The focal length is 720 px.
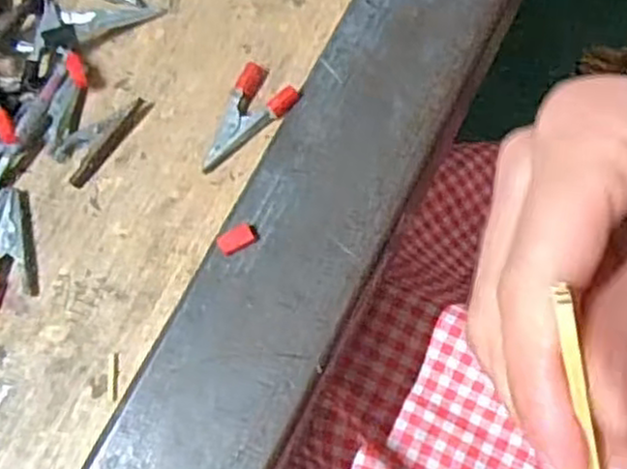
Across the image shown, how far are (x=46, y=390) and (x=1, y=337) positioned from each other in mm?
27

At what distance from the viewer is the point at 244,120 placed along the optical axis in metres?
0.279

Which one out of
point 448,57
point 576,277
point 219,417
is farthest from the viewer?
point 448,57

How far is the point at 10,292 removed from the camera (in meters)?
0.273

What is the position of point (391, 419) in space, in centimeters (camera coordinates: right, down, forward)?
(3.4, 8.1, 31.9)

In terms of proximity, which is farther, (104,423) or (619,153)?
(104,423)

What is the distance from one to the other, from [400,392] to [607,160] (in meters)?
0.192

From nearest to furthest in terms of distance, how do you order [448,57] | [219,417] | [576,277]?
1. [576,277]
2. [219,417]
3. [448,57]

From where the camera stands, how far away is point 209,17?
0.301m

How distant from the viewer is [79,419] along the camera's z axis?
25.7 cm

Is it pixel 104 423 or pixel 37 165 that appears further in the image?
pixel 37 165

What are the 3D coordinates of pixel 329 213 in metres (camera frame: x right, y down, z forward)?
(0.006, -0.008, 0.267)

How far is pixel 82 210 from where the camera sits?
281 mm

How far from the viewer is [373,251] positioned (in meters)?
0.264

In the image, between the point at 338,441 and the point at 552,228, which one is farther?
the point at 338,441

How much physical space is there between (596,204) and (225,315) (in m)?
0.146

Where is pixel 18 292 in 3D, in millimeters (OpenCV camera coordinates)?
(-109, 21, 272)

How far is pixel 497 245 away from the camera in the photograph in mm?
175

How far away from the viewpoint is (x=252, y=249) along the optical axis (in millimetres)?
267

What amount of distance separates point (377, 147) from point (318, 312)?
0.067 meters

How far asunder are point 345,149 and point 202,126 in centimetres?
5.8

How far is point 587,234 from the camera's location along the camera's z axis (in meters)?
0.153
